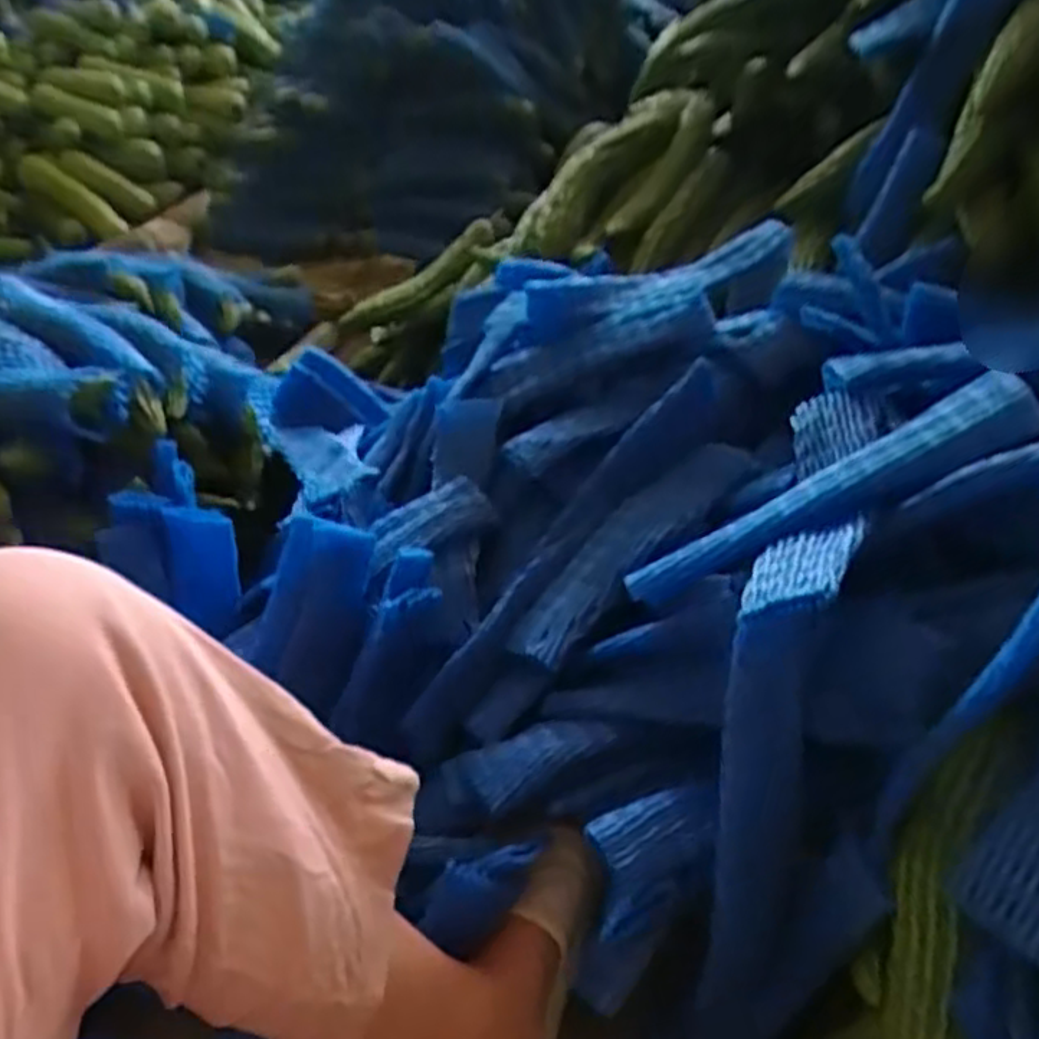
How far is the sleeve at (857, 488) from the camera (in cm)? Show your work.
Edge pixels: (627, 585), (1033, 394)
Actual span ~ 27.0 cm
Span in the image = sqrt((1033 - 627)**2 + (585 - 394)**2) = 449 px
Focal length ~ 900 px
Distance from the camera = focal length * actual span / span in the image = 900 * 27.0 / 449 = 54.1 cm
